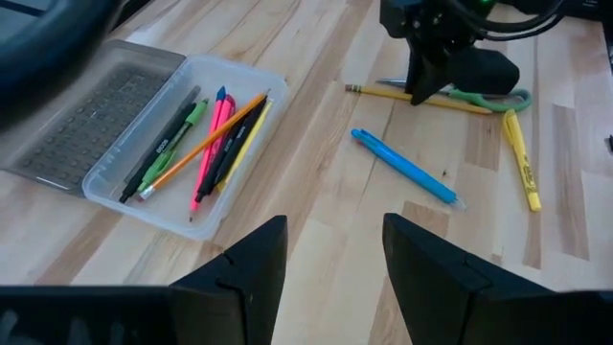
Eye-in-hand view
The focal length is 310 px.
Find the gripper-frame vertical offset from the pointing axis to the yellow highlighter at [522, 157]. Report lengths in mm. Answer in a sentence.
The up/down offset of the yellow highlighter at [522, 157] from the tool axis, in the gripper's frame, is 44 millimeters down.
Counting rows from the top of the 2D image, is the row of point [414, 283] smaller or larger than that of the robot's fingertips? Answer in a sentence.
The row number is larger for point [414, 283].
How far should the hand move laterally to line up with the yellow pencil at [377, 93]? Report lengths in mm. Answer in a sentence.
For the fingers to line up with the yellow pencil at [377, 93], the hand should shift 80 millimeters to the right.
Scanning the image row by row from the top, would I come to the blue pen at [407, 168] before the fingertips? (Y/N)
Y.
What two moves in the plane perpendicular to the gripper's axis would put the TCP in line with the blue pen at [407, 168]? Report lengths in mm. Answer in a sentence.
To line the gripper up with the blue pen at [407, 168] in its own frame, it should move 96 millimeters to the right and 52 millimeters down.
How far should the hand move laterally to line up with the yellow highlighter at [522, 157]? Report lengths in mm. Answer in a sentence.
For the fingers to line up with the yellow highlighter at [522, 157], the hand should shift 231 millimeters to the right.
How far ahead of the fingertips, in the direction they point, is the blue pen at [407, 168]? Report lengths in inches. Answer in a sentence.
To be level with the blue pen at [407, 168], the gripper must still advance 8.7 inches.
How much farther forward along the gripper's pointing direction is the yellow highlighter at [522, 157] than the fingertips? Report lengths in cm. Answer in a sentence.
The forward offset of the yellow highlighter at [522, 157] from the gripper's fingertips along the gripper's axis is 23.8 centimeters.
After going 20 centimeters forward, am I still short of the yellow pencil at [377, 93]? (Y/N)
Y
